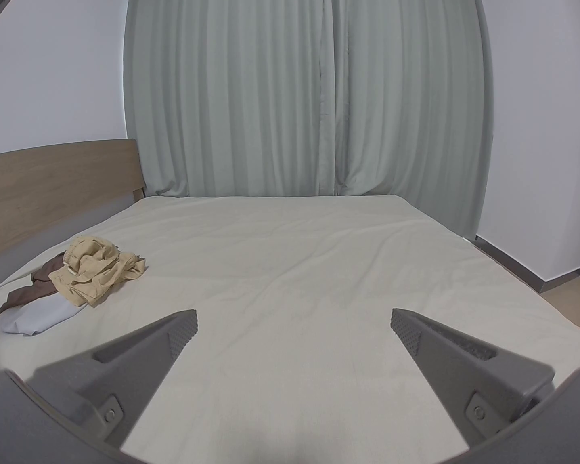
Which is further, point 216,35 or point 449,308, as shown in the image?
point 216,35

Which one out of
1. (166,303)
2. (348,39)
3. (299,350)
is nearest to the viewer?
(299,350)

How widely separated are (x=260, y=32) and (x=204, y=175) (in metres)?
1.081

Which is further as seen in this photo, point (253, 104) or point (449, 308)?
point (253, 104)

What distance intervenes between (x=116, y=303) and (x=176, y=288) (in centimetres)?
18.4

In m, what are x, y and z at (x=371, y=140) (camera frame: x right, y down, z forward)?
(0.547, -0.598, 1.250)

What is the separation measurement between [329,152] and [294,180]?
32.2 centimetres

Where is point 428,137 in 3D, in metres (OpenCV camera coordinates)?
(0.977, -0.638, 1.211)

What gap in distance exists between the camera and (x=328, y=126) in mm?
1221

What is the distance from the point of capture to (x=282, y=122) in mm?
1263

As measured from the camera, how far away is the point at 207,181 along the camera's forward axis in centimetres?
147.0

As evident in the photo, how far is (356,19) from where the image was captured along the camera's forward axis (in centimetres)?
90.5

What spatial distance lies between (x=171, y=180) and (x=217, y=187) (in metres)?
0.372

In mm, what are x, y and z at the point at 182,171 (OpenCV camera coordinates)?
(-818, -444, 1434)

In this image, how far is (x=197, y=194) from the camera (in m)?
1.505

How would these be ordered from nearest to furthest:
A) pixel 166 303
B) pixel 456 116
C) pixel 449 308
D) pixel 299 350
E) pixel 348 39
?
pixel 299 350 → pixel 449 308 → pixel 166 303 → pixel 348 39 → pixel 456 116

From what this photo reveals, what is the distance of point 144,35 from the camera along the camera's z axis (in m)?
0.922

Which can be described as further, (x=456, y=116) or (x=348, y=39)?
(x=456, y=116)

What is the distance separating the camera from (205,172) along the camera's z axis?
4.751 ft

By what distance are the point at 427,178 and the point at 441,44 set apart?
1.007m

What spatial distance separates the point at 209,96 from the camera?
1.172 m

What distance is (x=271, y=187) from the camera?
1.469m

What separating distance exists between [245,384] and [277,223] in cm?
73.2
